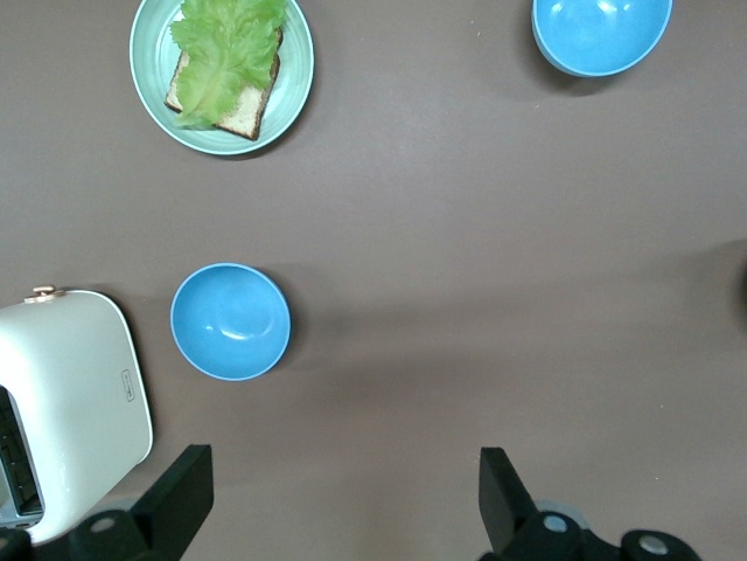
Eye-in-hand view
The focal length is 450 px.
Question: For the blue bowl at x=229, y=312, what's the left/right correction for the gripper (inches)? Round it. Digits only. Use signs: + is right.
Answer: -7

Question: Along the gripper's pointing direction, would the blue bowl at x=229, y=312 lie beyond a 30 inches advance? Write 1 for yes and 0 for no.
Answer: 0

